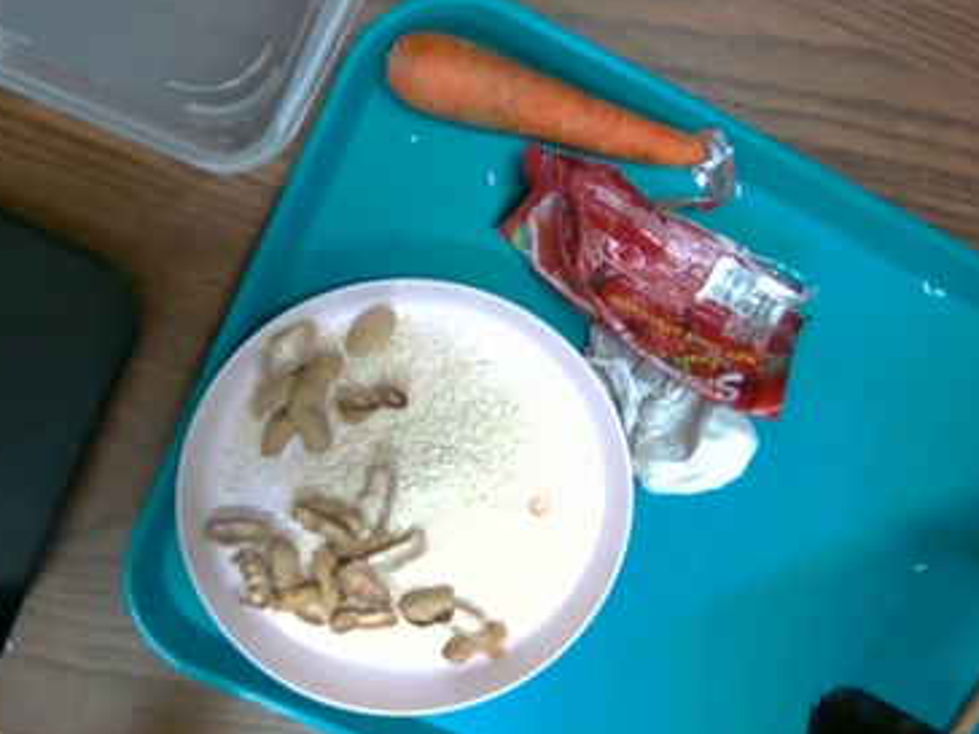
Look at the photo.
1. Tell me the actual length of the red wrapper. A rough figure will do.
~12 cm
2. Could a parallel gripper set to 10 cm close around the red wrapper?
yes
3. Depth to the carrot, please. A rough figure will do.
~32 cm
4. How far is the red wrapper at column 662, row 278 located from the carrot at column 453, row 76? A rough figure will do.
~11 cm
